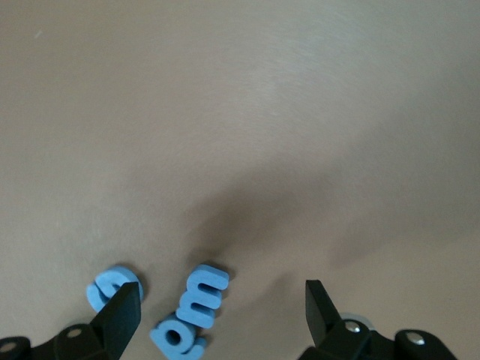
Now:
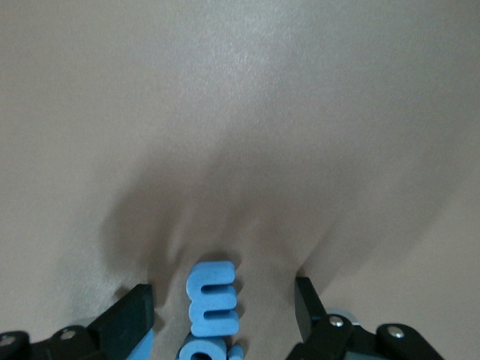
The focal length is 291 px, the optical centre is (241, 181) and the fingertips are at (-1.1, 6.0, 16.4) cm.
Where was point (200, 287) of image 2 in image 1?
[198, 283]
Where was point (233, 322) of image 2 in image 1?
[210, 319]
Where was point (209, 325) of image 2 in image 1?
[191, 314]
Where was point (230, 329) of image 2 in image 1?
[205, 323]
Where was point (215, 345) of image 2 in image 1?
[188, 330]
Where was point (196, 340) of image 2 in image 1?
[176, 321]
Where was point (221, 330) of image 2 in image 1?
[198, 321]
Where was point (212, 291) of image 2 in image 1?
[205, 289]
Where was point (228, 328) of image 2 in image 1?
[204, 322]
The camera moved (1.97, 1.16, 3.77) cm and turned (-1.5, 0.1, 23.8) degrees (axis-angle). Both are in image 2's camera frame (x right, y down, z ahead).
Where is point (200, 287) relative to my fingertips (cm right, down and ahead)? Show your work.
Match in image 1: (198, 283)
Lens distortion: small
Without the rotation = (198, 283) rotated by (1.5, -0.1, -23.8) degrees = (241, 283)
Shift in x = 241 − 200 = 41 px
Pixels from centre = 241 − 241 = 0 px
Depth = (focal length × move right − pixels from centre × move ahead) ÷ shift = (291 × 1.97 − 0 × 3.77) ÷ 41 = (573.27 − 0) ÷ 41 = 573.27 ÷ 41 = 14.0 cm
Right of the camera = (x − centre x) × depth ÷ focal length = (200 − 241) × 14.0 ÷ 291 = -2.0 cm
Down from the camera = (y − centre y) × depth ÷ focal length = (287 − 181) × 14.0 ÷ 291 = 5.1 cm
From the fingertips = (right, down, depth) − fingertips = (-2.0, 5.1, 14.0) − (-1.1, 6.0, 16.4) = (-0.9, -0.9, -2.4) cm
If I closed now, would that point be between the fingertips? maybe
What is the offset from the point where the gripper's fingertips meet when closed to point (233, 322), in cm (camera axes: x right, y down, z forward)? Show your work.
Match in image 1: (210, 319)
Lens distortion: small
Without the rotation = (210, 319) rotated by (1.5, -0.1, -23.8) degrees = (266, 311)
Shift in x = 266 − 233 = 33 px
Pixels from centre = 266 − 241 = 25 px
Depth = (focal length × move right − pixels from centre × move ahead) ÷ shift = (291 × 1.97 − 25 × 3.77) ÷ 33 = (573.27 − 94.25) ÷ 33 = 479.02 ÷ 33 = 14.5 cm
Right of the camera = (x − centre x) × depth ÷ focal length = (233 − 241) × 14.5 ÷ 291 = -0.4 cm
Down from the camera = (y − centre y) × depth ÷ focal length = (322 − 181) × 14.5 ÷ 291 = 7.0 cm
From the fingertips = (right, down, depth) − fingertips = (-0.4, 7.0, 14.5) − (-1.1, 6.0, 16.4) = (0.7, 1.0, -1.9) cm
If I closed now, would that point be between the fingertips? yes
